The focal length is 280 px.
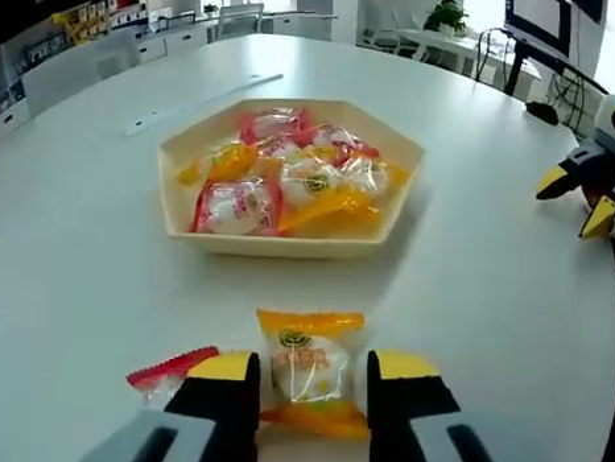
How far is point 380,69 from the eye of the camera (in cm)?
52.1

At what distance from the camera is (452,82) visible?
50.8 centimetres

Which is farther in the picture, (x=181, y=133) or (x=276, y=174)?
(x=181, y=133)

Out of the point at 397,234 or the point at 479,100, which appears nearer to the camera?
the point at 397,234

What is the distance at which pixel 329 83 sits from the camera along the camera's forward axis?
42.2 centimetres

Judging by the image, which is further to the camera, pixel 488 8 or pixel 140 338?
pixel 488 8

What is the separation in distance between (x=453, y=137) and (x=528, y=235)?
0.542 feet

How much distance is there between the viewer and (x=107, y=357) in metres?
0.118

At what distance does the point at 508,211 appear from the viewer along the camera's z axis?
0.680 ft

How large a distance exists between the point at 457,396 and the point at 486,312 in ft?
0.194

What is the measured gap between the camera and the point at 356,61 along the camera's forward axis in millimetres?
563

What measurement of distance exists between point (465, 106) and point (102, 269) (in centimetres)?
54.1

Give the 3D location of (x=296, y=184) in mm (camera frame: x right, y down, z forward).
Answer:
(-7, -27, 162)

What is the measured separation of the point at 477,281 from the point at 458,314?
0.104 feet

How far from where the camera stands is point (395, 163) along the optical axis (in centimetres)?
22.5

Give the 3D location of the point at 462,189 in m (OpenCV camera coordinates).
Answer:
(0.143, -0.037, 0.227)

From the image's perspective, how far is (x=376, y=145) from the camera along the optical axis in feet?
0.788
